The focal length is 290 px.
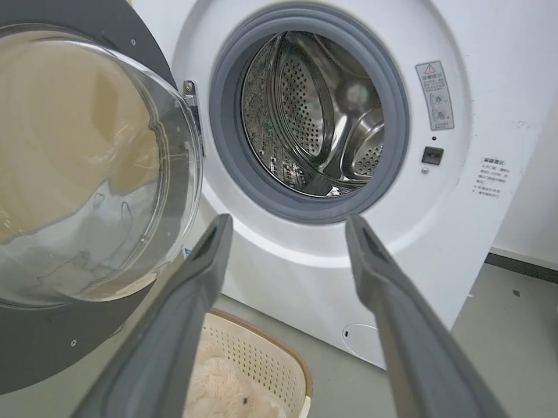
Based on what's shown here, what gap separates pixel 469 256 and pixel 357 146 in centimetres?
46.6

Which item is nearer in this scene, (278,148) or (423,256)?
(423,256)

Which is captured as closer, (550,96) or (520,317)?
(550,96)

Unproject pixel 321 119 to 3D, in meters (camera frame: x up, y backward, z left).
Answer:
(0.252, -0.800, -0.118)

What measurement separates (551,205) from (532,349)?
1.203 feet

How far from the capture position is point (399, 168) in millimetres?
397

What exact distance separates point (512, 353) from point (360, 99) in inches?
27.62

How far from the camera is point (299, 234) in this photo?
1.769 feet

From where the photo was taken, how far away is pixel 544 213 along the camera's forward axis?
28.92 inches

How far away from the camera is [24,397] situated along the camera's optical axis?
0.55m

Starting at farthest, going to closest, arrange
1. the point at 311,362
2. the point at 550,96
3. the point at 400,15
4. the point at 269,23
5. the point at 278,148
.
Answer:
the point at 278,148
the point at 311,362
the point at 269,23
the point at 400,15
the point at 550,96

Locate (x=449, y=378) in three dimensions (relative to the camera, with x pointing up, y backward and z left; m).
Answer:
(-0.035, -0.058, -0.035)

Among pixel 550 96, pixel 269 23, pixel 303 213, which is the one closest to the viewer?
pixel 550 96

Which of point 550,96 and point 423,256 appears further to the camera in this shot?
point 423,256

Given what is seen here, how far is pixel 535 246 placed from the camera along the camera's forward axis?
0.78 m

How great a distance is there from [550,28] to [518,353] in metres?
0.70

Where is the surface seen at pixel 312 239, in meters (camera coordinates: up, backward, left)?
(-0.056, -0.530, -0.062)

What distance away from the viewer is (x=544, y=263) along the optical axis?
2.592ft

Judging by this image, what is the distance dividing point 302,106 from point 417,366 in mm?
815

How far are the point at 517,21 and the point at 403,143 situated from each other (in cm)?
16.1

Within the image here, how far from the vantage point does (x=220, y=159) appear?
0.56m

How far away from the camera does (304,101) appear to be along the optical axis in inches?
31.33

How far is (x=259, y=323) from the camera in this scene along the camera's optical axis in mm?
698
